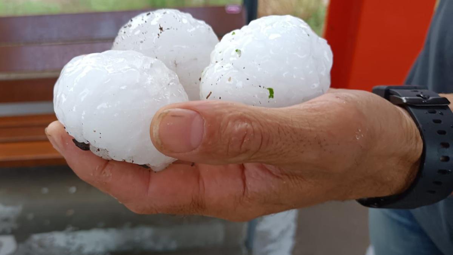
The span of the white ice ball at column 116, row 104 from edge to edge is 7.0 cm.
